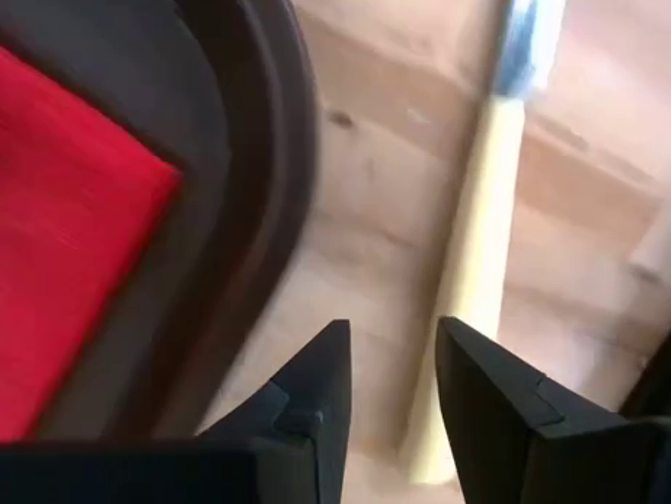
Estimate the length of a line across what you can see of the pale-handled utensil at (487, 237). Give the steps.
True size ≈ 1.7 cm
Edges: (452, 229), (509, 242)
Apparent size = √((509 − 452)² + (242 − 229)²) = 58 px
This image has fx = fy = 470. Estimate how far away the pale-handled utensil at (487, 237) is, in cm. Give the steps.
Distance from the camera = focal length × true size ÷ apparent size = 470 × 1.7 ÷ 58 = 13.8 cm
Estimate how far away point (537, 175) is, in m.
0.134
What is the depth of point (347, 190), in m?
0.129
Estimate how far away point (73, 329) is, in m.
0.122
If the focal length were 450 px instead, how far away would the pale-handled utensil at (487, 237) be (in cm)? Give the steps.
Distance from the camera = focal length × true size ÷ apparent size = 450 × 1.7 ÷ 58 = 13.2 cm
